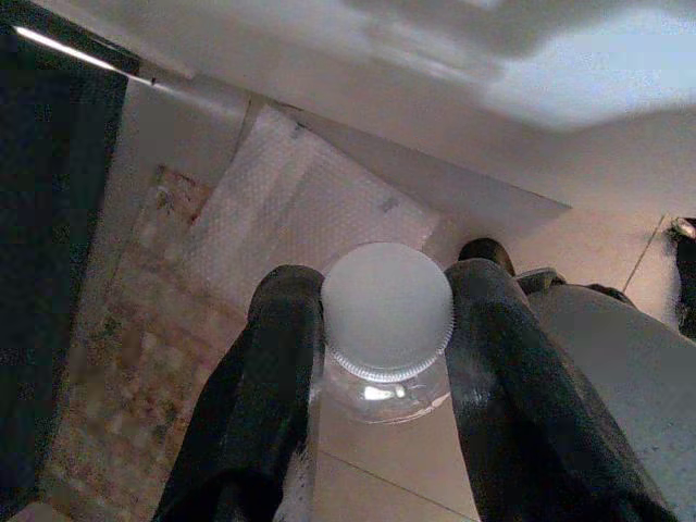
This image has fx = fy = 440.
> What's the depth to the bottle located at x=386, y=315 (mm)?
87
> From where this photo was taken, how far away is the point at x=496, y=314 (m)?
0.075
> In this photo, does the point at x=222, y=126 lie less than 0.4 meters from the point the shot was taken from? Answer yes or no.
No.
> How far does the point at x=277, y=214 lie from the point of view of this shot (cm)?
63.8
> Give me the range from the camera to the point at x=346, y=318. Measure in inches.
3.4
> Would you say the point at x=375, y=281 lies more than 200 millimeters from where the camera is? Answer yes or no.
No.
